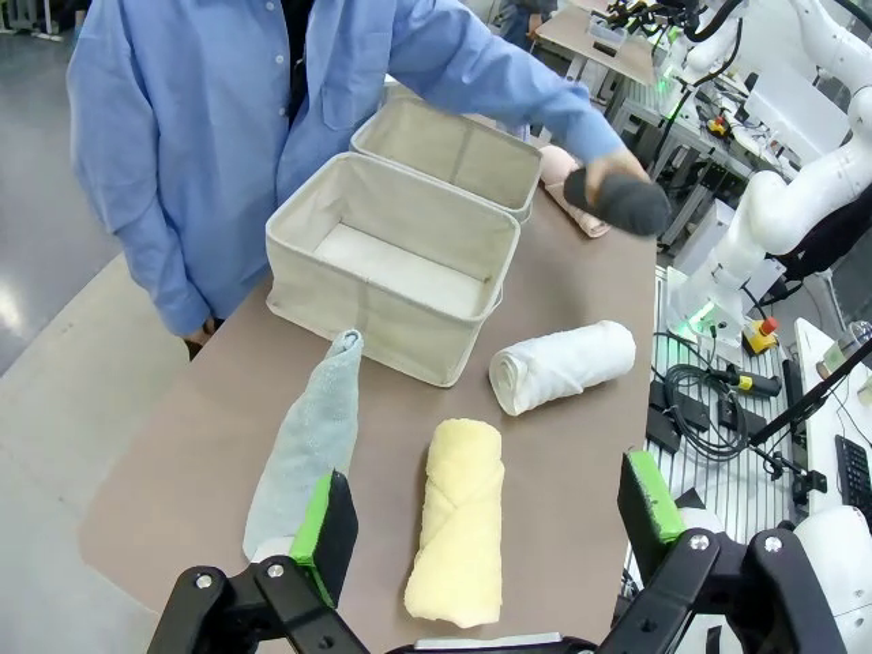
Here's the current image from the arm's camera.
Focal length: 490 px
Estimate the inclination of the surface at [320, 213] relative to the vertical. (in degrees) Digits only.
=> 5
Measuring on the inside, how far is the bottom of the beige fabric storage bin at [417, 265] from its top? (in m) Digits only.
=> 0.131
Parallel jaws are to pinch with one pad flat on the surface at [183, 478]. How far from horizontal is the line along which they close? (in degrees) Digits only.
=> 90
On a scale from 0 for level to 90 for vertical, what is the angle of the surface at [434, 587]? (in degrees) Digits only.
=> 37
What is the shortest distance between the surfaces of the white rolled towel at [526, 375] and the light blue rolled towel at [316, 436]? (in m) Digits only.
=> 0.215
